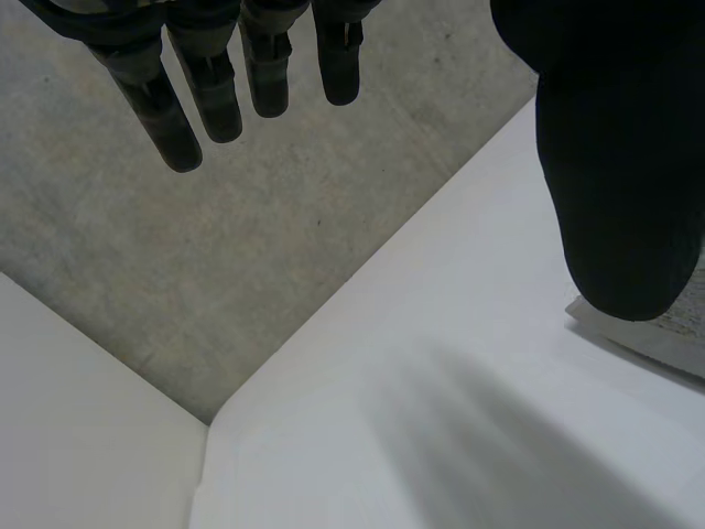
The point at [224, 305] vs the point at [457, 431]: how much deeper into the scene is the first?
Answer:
That's about 36.7 cm.
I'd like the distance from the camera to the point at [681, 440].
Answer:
20.7 cm, roughly.
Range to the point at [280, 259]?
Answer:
The depth is 67.6 cm.
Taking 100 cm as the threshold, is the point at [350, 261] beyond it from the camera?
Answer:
No.
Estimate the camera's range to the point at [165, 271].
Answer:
I'd estimate 63.9 cm.
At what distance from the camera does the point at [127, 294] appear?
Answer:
The depth is 63.3 cm.
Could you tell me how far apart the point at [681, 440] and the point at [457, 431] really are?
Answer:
roughly 13.2 cm
